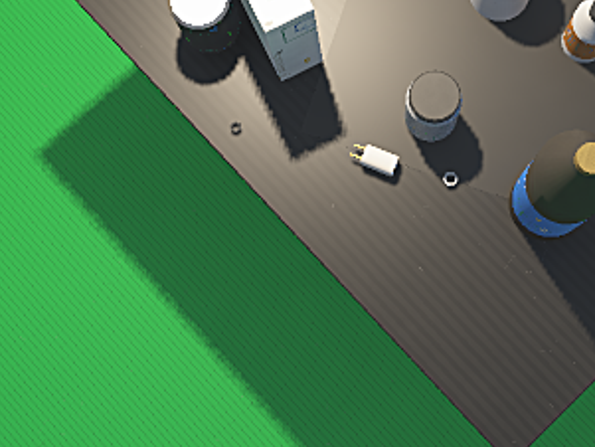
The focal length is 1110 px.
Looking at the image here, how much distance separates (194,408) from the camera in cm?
201.9

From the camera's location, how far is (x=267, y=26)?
46.83 inches

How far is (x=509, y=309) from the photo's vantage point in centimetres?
134.1

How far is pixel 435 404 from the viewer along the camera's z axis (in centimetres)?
198.9

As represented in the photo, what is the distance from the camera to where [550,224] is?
3.988ft

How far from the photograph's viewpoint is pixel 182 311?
2.042 meters

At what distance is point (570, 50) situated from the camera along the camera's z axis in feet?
4.439

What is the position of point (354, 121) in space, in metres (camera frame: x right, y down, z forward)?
(0.071, -0.127, 1.383)

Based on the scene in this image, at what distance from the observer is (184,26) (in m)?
1.307

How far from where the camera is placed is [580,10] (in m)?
1.280
